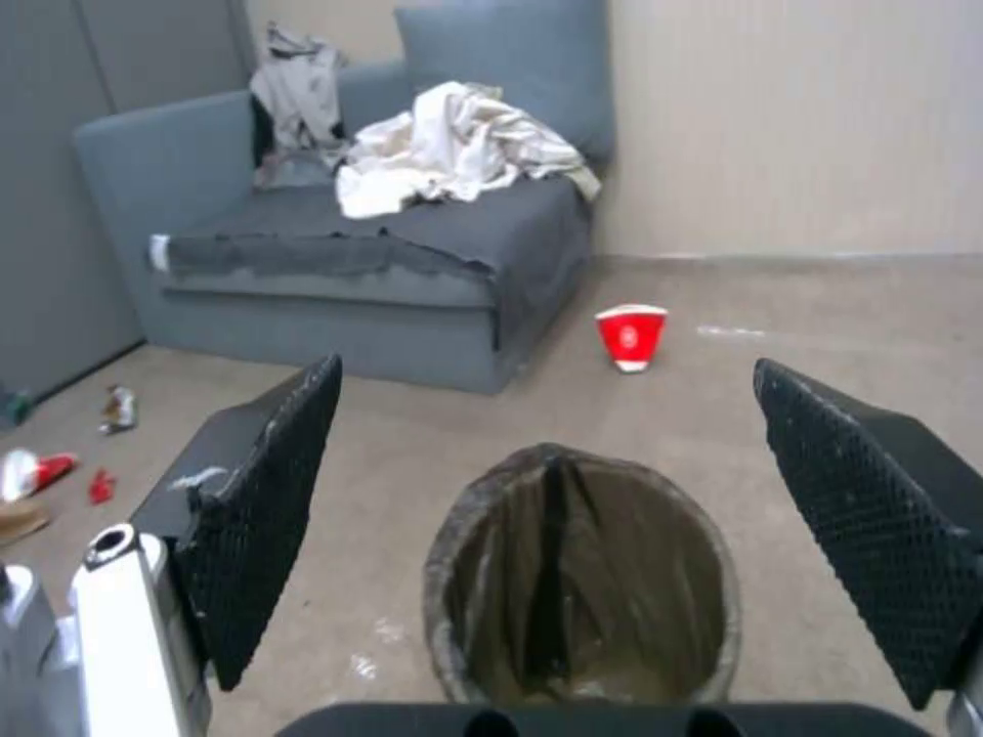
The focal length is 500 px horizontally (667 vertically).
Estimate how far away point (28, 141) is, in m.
1.428
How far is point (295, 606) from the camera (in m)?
0.789
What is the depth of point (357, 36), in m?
1.751
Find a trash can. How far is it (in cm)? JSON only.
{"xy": [585, 583], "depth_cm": 54.9}
